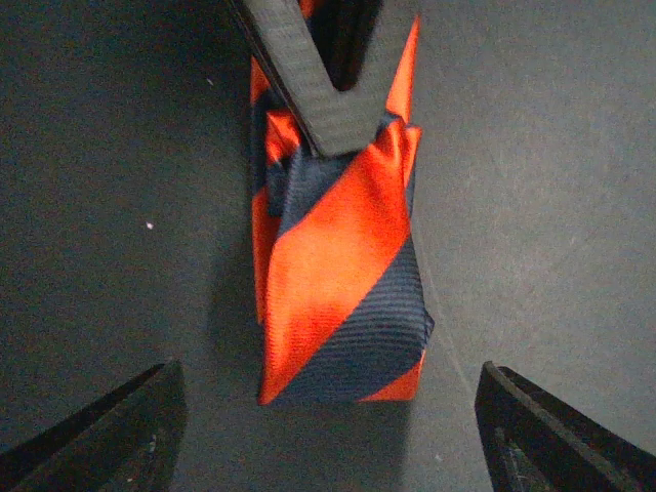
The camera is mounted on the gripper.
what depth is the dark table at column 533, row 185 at 12.4 cm.
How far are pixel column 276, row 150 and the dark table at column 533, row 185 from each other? 8.0 cm.
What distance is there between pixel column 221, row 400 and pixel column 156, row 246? 5.1 cm.
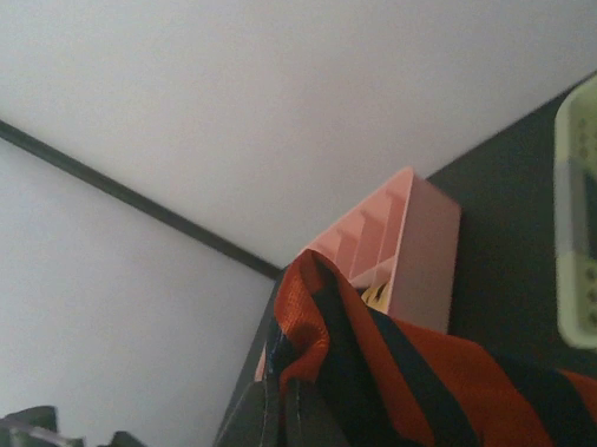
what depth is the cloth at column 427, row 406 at 11.3 cm.
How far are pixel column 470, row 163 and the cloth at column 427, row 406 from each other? 55.0 cm.
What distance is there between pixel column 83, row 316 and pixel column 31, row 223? 24.4 cm.
